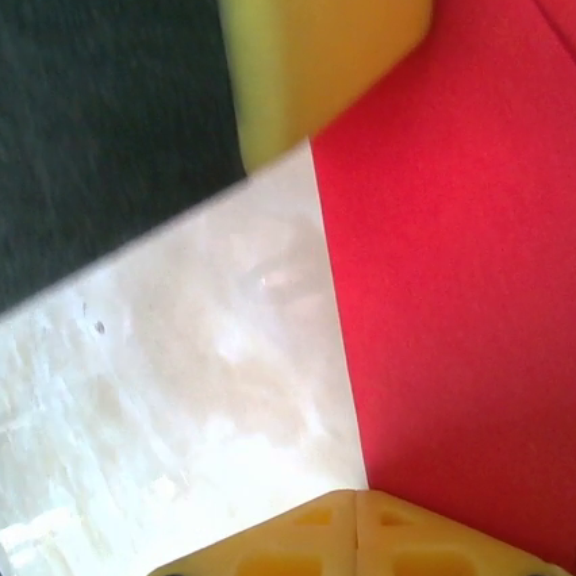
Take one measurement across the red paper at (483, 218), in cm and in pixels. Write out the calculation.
True size ≈ 7.0 cm
Opposite edges: (402, 497), (542, 18)
Size in the image = sqrt((542 - 402)^2 + (497 - 18)^2) = 499 px
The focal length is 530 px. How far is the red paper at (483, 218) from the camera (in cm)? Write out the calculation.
Depth = focal length * true size / size in the image = 530 * 7.0 / 499 = 7.4 cm
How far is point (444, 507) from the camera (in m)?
0.082
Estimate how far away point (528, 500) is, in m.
0.073
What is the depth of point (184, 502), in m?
0.133
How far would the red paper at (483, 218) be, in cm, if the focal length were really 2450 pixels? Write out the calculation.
Depth = focal length * true size / size in the image = 2450 * 7.0 / 499 = 34.4 cm
